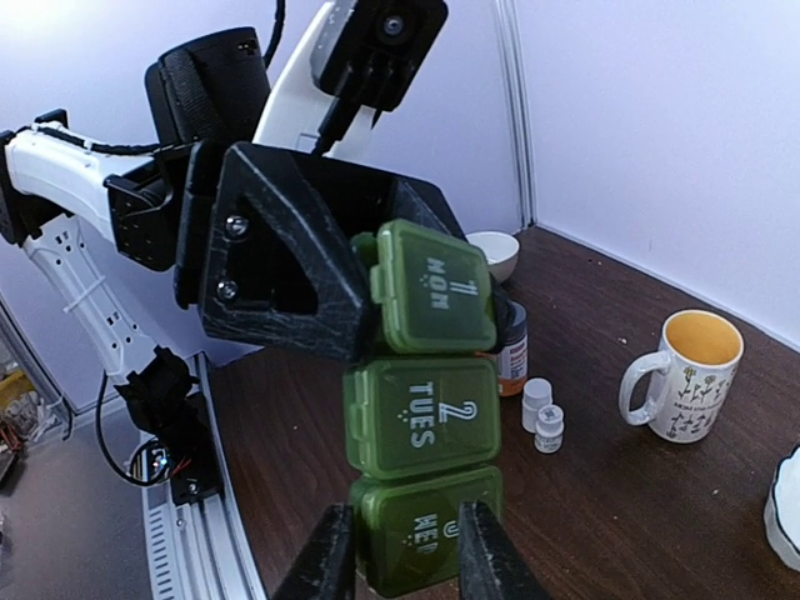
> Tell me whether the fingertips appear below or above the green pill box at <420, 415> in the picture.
Below
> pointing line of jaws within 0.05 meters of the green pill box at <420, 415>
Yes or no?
Yes
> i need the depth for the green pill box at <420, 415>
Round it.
0.09 meters
